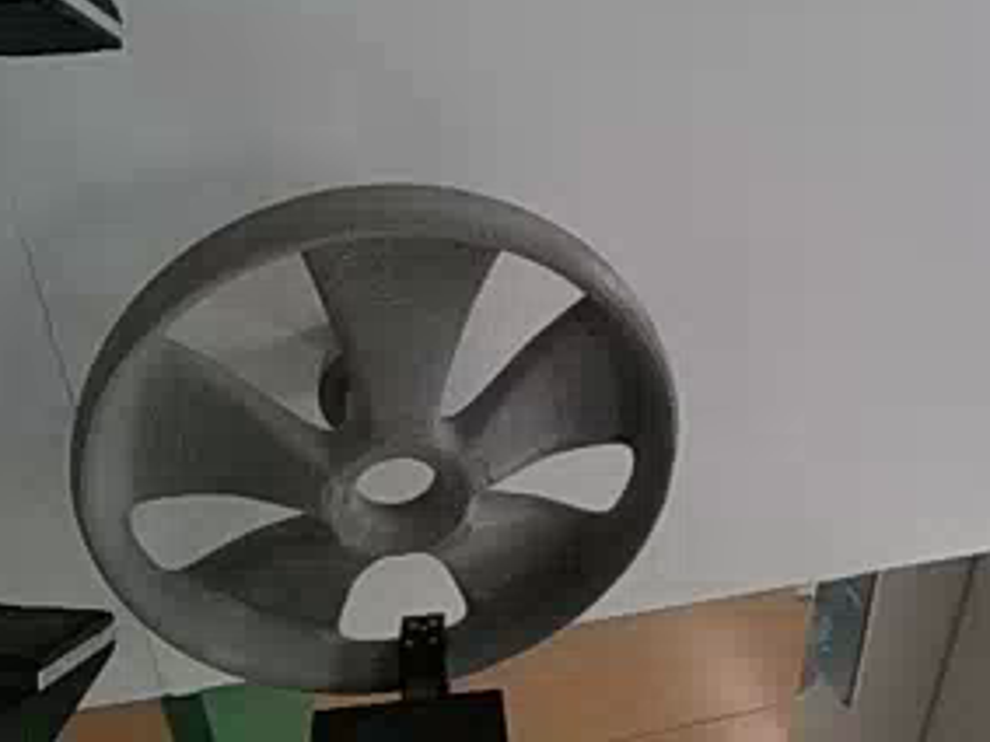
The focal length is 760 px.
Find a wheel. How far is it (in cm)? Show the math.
Location: (180, 432)
Edges: (75, 439), (673, 439)
Size in pixels = 673 - 75 = 598 px
True size ≈ 27.4 cm
Distance = focal length · true size / size in pixels = 760 · 27.4 / 598 = 34.8 cm
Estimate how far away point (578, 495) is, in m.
0.593
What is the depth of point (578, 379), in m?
0.382
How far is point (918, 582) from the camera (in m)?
1.535
